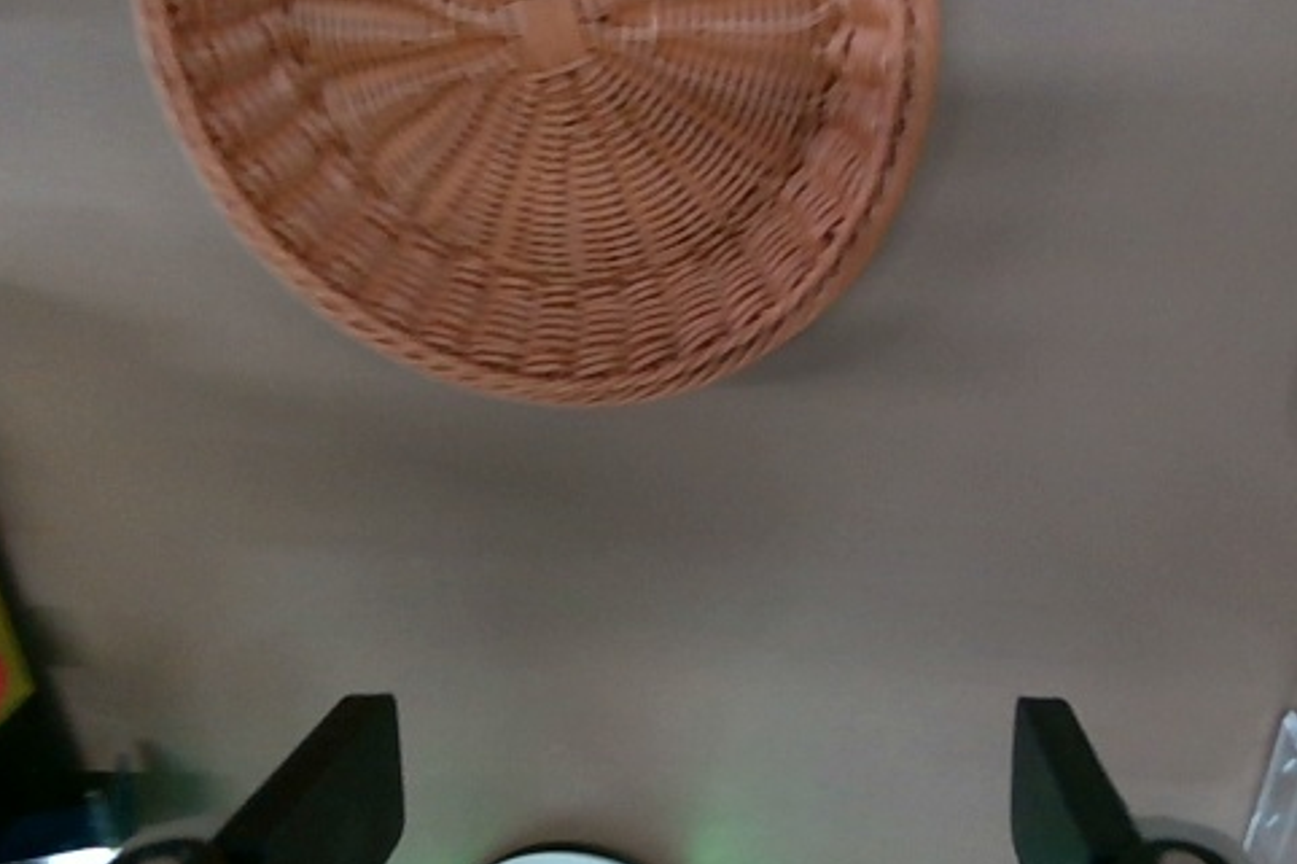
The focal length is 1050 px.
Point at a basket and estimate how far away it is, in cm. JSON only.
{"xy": [536, 14], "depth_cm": 41.4}
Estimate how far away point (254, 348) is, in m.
0.498
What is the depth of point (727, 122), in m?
0.426
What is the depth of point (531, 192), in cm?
44.7
